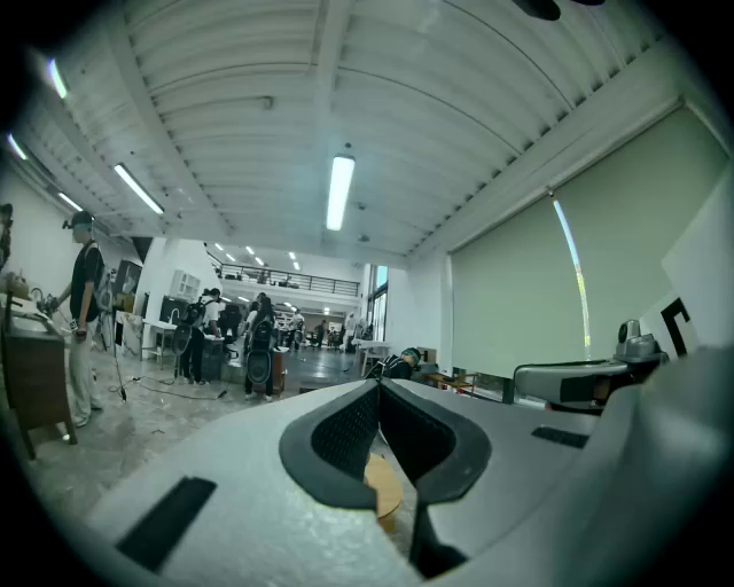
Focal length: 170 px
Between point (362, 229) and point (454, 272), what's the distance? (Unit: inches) 65.2 in
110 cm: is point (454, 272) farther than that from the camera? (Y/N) Y
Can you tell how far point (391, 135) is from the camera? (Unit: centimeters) 125.0 cm
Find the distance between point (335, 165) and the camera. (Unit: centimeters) 128.0 cm
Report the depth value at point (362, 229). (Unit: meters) 2.842 m
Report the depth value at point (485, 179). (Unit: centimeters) 155.0 cm
